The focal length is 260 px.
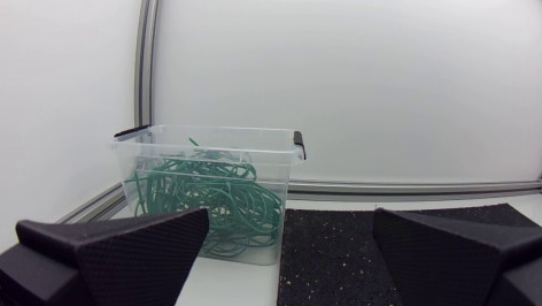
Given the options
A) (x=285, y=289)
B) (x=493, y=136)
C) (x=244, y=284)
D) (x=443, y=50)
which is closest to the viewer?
(x=285, y=289)

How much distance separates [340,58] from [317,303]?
51.4 centimetres

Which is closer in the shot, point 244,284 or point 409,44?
point 244,284

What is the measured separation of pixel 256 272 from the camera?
0.342m

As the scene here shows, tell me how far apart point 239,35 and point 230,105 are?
17.2 cm

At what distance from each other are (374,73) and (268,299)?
0.533 m

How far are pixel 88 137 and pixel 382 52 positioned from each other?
681mm

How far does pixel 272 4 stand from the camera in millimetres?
551

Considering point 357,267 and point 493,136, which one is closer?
point 357,267

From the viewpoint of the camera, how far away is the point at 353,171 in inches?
24.83

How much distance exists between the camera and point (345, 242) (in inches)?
15.62

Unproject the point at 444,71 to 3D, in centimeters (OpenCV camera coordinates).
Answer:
(45.2, -21.1, 54.7)

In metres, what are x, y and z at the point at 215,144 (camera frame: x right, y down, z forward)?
(-0.103, -0.016, 0.475)

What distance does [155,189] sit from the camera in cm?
33.8

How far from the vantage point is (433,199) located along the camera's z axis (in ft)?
1.890

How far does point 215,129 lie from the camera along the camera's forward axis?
1.547 ft

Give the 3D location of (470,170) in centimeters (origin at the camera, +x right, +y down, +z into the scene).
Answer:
(58.1, 5.8, 60.1)

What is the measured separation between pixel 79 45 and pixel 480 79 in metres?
0.967

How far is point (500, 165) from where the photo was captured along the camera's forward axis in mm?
586

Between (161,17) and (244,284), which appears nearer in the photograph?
(244,284)

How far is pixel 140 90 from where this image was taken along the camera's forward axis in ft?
1.894

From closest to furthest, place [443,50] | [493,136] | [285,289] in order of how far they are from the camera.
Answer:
[285,289] < [443,50] < [493,136]

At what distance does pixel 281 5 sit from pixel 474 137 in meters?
0.640
